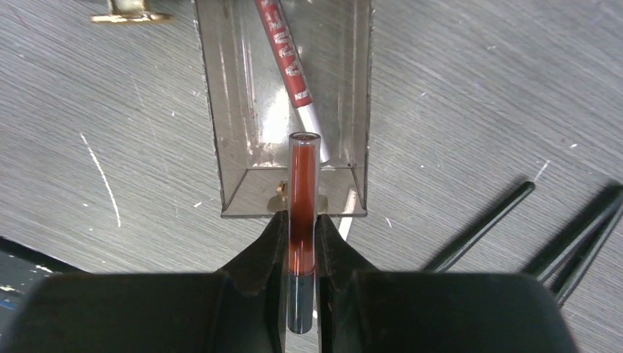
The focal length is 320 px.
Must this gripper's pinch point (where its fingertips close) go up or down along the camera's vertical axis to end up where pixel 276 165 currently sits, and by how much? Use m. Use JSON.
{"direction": "up", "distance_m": 0.029}

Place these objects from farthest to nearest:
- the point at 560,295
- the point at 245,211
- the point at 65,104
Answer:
the point at 560,295, the point at 65,104, the point at 245,211

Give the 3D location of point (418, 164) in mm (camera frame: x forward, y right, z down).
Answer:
(229, 80, -12)

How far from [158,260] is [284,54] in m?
0.204

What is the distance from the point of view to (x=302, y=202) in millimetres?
132

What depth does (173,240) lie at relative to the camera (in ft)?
0.868

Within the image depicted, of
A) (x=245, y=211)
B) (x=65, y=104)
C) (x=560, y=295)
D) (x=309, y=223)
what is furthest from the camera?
(x=560, y=295)

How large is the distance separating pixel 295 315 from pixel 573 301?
0.903ft

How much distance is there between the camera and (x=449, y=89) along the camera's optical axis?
20.8 cm

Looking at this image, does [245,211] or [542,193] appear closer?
[245,211]

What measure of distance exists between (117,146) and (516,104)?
283mm

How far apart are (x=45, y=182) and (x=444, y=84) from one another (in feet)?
1.005

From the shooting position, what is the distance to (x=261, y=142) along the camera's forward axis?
22.8cm

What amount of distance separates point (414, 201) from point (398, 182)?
0.067 feet

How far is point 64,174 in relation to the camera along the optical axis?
0.804 ft

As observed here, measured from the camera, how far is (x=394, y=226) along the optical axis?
250 mm

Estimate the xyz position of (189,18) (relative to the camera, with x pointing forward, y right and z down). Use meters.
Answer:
(0.198, -0.074, -0.102)

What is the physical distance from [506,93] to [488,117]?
0.69 inches

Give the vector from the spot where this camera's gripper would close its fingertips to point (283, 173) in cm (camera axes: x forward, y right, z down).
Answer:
(7.8, -1.4, -2.3)

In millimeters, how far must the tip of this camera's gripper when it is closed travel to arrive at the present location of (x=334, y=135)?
91

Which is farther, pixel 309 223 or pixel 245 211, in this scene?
pixel 245 211

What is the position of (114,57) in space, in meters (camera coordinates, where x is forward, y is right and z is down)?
(0.209, -0.128, -0.082)

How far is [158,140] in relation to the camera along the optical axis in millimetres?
231

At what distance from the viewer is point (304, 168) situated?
0.130 m

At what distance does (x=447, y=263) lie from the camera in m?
0.251

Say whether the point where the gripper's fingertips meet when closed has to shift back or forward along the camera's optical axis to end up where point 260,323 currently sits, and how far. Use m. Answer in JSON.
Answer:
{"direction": "back", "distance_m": 0.095}

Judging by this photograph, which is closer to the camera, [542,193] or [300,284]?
[300,284]
